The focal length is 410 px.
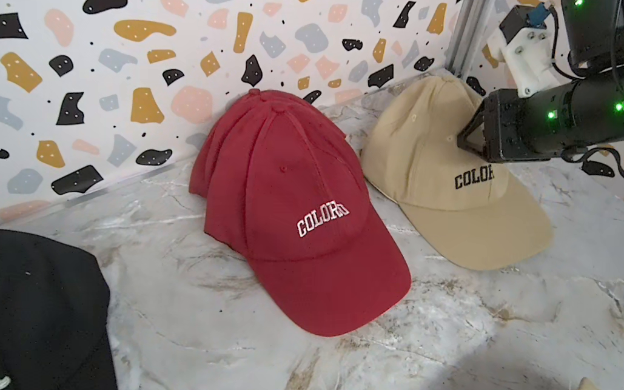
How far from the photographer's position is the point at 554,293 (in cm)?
45.6

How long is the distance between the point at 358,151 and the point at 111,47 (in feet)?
1.091

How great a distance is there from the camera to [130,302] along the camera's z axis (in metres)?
0.420

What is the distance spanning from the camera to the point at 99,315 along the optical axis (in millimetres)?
386

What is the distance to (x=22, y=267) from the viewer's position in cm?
34.5

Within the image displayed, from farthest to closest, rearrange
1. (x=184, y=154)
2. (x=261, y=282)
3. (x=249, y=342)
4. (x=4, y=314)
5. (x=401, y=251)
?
(x=184, y=154) > (x=401, y=251) > (x=261, y=282) > (x=249, y=342) > (x=4, y=314)

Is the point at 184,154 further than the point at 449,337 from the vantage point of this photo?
Yes

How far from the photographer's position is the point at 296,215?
41.9cm

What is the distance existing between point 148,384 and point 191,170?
10.34 inches

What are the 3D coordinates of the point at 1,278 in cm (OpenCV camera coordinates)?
(-25.9, 6.5, 33.2)

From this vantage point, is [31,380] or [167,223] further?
[167,223]

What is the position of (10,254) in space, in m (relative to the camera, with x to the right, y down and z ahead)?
(-0.261, 0.048, 0.345)

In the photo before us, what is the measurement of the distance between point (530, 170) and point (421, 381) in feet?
1.145

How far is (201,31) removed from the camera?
1.592 ft

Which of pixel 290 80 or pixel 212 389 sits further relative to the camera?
pixel 290 80

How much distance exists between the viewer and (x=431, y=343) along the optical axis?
40.9 centimetres

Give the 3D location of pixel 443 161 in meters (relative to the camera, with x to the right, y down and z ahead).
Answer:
(0.159, -0.037, 0.496)

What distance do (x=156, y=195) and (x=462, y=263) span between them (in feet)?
1.253

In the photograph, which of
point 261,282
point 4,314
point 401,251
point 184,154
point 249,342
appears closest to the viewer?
point 4,314

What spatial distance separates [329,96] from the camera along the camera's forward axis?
66.4 centimetres

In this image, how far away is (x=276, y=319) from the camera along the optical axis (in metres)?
0.415

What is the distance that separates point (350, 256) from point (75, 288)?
26.9 centimetres

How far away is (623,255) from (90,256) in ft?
1.987
